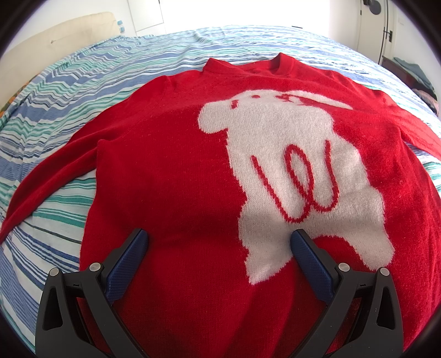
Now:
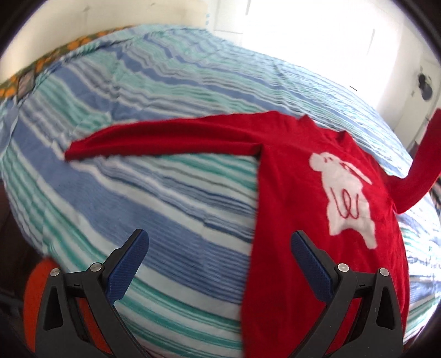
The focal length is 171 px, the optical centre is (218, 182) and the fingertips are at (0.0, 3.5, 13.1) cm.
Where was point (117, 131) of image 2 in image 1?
[15, 197]
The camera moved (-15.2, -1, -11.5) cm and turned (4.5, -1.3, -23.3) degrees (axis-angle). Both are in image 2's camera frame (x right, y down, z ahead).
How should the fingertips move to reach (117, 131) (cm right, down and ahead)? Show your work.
In image 1: (15, 197)
Lens distortion: too large to triangulate
Depth ≈ 22.9 cm
Right of the camera ≈ -16.1 cm
Down from the camera ≈ -8.2 cm
From the fingertips = (right, down, depth) - fingertips = (-16.1, -8.2, 22.9) - (0.0, 3.5, 13.1) = (-16.1, -11.7, 9.8) cm
Between the fingers? no
